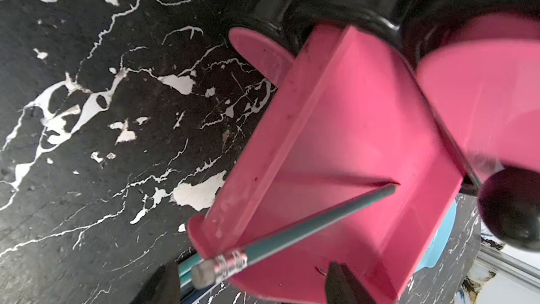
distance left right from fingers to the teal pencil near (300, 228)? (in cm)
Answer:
right 1.9 centimeters
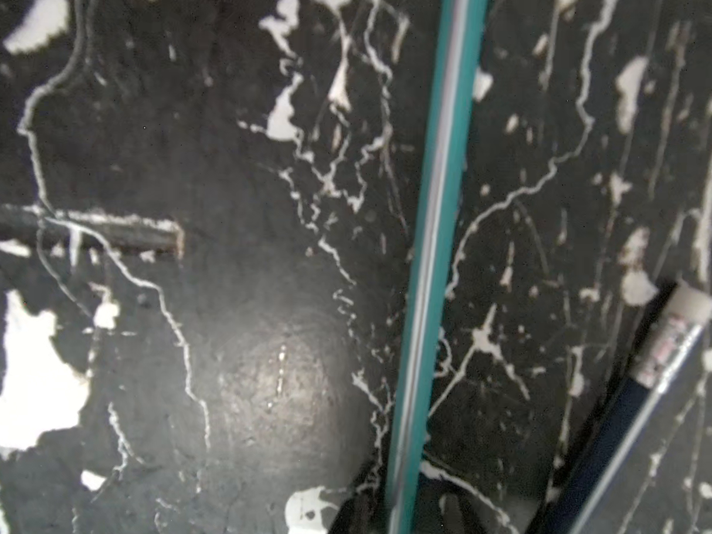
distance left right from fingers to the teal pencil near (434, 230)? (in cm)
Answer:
right 0.4 centimeters
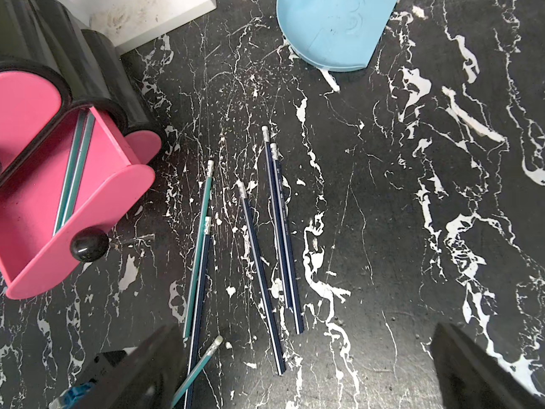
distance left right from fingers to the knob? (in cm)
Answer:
left 20.8 centimeters
